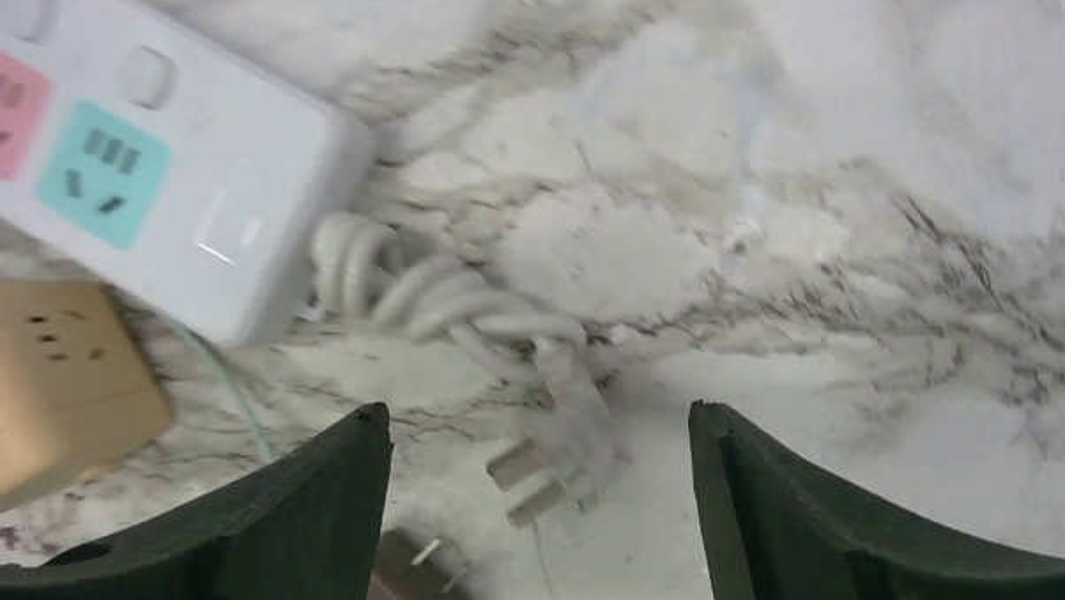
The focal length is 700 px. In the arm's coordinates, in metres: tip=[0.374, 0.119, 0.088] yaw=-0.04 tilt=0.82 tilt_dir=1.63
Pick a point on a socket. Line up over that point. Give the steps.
Socket: pixel (84, 402)
Going straight down, the gripper lands at: (577, 378)
Offset right in the image ≈ -0.144 m
Offset up in the image ≈ -0.004 m
Image right, in the arm's axes = (cos(yaw), sin(yaw)) = (cos(-0.04), sin(-0.04)) = (0.999, -0.040)
Image up, in the arm's axes = (-sin(yaw), cos(yaw)) = (0.040, 0.999)
Move = offset right × image right + offset up × image up = -0.144 × (0.999, -0.040) + (-0.004) × (0.040, 0.999) = (-0.144, 0.002) m
New position = tip + move = (0.374, 0.119) + (-0.144, 0.002) = (0.230, 0.121) m
Distance to move = √((-0.144)² + 0.002²) = 0.144 m
Lined up before moving (within 0.02 m)? 0.144 ≥ 0.02, so no
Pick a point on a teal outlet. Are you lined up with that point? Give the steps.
Teal outlet: pixel (103, 177)
Going straight down, the gripper lands at: (577, 378)
Offset right in the image ≈ -0.137 m
Offset up in the image ≈ 0.063 m
Image right, in the arm's axes = (cos(yaw), sin(yaw)) = (cos(-0.04), sin(-0.04)) = (0.999, -0.040)
Image up, in the arm's axes = (-sin(yaw), cos(yaw)) = (0.040, 0.999)
Move = offset right × image right + offset up × image up = -0.137 × (0.999, -0.040) + 0.063 × (0.040, 0.999) = (-0.134, 0.068) m
New position = tip + move = (0.374, 0.119) + (-0.134, 0.068) = (0.240, 0.187) m
Distance to move = √((-0.134)² + 0.068²) = 0.150 m
Lined up (within 0.02 m)? 0.150 ≥ 0.02, so no
